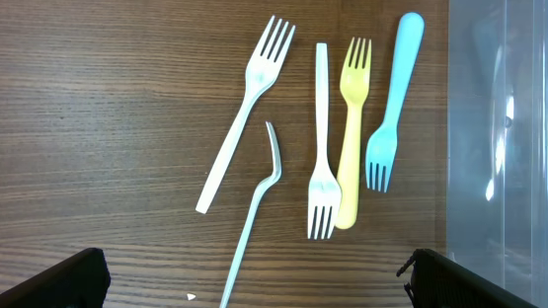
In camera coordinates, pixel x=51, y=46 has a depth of 24.7 cm.
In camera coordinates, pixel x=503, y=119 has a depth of 29.8 cm.
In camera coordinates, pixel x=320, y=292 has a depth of 27.4 cm.
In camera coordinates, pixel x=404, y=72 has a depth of 28.1 cm.
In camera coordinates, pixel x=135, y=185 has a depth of 25.5 cm.
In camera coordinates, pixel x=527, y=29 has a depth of 30.1 cm.
